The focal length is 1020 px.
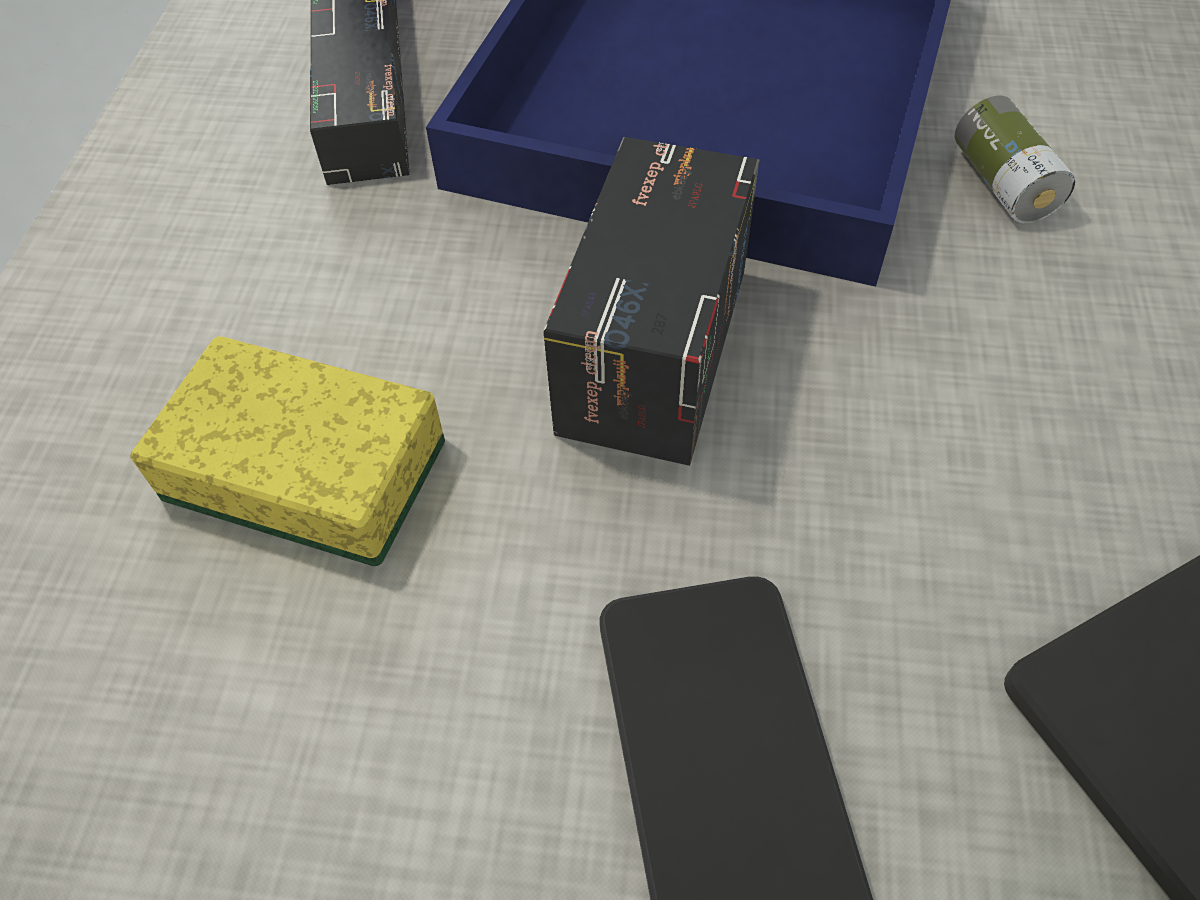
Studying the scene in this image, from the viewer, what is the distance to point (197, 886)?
1.132 ft

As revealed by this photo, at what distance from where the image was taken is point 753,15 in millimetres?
618

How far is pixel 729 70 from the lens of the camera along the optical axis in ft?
1.928

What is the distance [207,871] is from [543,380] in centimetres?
23.8

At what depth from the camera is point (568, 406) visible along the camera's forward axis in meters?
0.426

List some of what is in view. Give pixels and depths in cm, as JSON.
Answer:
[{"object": "battery", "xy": [1014, 159], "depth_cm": 50.0}, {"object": "box", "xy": [650, 299], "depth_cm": 39.7}]

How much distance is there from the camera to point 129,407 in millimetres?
461

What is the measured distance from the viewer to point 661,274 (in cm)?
40.4

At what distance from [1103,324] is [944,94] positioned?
0.584ft

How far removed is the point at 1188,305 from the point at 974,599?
0.663 ft

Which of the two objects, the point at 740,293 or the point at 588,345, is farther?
the point at 740,293

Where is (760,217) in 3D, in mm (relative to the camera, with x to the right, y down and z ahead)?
(76, -110, 483)

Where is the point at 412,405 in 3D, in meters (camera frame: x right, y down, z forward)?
(-0.077, -0.018, 0.416)

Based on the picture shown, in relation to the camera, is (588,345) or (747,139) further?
(747,139)

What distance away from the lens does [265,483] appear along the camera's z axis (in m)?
0.396

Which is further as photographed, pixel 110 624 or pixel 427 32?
pixel 427 32

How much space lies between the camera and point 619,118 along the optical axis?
1.854 feet

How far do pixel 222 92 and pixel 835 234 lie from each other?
0.365 m
